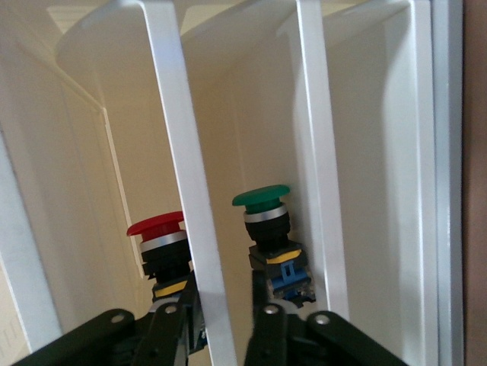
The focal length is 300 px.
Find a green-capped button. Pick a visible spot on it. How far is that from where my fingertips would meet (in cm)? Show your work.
Where the fingertips would meet: at (227, 298), depth ≈ 16.4 cm
Green-capped button: at (261, 200), depth ≈ 18.1 cm
Ahead = object depth − fingertip depth = 18.1 − 16.4 = 1.7 cm
Right of the fingertips ≈ 2.0 cm
Down from the fingertips ≈ -5.4 cm
Straight-line distance = √(ahead² + right² + down²) = √(1.7² + 2.0² + (-5.4)²) = 6.0 cm
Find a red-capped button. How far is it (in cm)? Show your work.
Pixel: (161, 225)
Edges: (152, 217), (158, 237)
Apparent size = √((158 − 152)² + (237 − 217)²) = 21 px
Real size ≈ 1.2 cm
Distance from the camera = focal length × real size / apparent size = 300 × 1.2 / 21 = 17.1 cm
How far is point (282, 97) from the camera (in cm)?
17.2
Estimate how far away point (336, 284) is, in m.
0.16
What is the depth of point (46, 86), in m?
0.16
